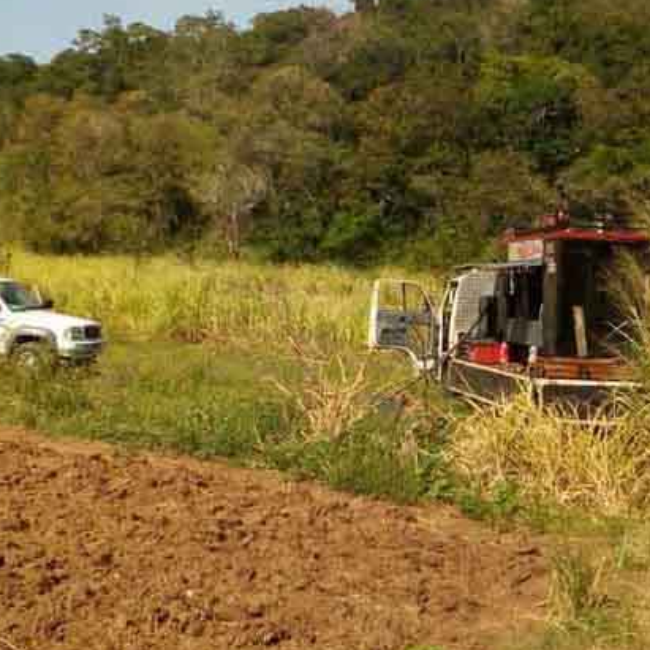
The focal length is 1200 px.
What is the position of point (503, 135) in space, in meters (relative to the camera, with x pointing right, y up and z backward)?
(6.29, 6.70, -42.25)

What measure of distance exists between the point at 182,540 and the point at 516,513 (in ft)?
9.27

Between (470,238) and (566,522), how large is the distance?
2655 cm

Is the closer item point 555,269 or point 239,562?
point 239,562

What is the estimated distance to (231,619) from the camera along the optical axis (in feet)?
19.9

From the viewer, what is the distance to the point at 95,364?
629 inches

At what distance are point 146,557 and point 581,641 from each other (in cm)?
233

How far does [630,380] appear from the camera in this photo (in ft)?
31.2

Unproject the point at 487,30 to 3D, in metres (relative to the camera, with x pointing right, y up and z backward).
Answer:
(7.86, 14.19, -57.46)

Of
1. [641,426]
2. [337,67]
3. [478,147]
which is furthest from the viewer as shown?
[337,67]

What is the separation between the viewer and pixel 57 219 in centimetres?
4454

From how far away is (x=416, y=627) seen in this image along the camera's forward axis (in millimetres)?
6304

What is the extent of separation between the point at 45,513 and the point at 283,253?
126ft

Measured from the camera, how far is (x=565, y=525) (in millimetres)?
8518

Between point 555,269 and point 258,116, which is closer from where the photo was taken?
point 555,269

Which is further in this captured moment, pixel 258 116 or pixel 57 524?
pixel 258 116

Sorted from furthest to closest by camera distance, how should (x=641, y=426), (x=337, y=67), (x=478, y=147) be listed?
(x=337, y=67) > (x=478, y=147) > (x=641, y=426)

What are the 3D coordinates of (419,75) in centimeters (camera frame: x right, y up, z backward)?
(387, 1019, -4859)

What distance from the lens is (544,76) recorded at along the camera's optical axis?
43.4 m

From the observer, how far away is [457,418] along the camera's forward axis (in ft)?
34.3

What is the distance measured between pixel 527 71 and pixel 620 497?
127ft

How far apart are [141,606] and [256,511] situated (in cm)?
207

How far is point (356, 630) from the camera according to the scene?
20.2ft
